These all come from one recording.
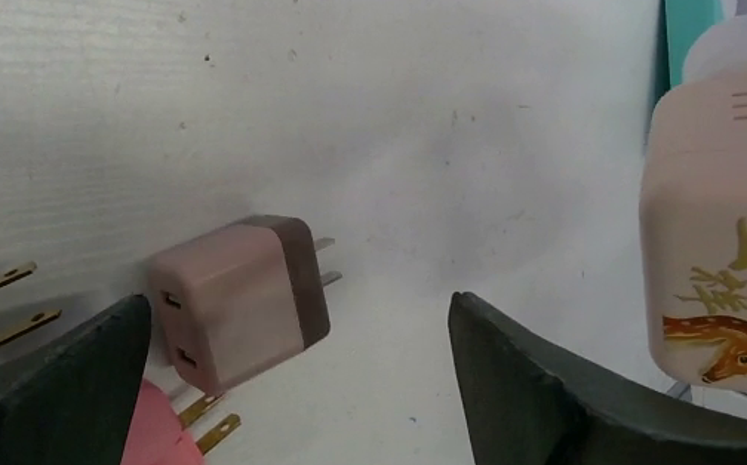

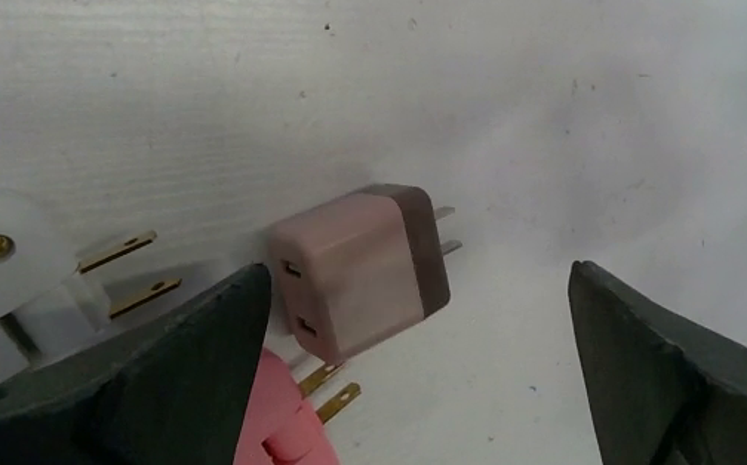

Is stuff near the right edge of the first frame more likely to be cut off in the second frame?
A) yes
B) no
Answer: A
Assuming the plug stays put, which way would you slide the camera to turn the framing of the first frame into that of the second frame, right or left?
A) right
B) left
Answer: B
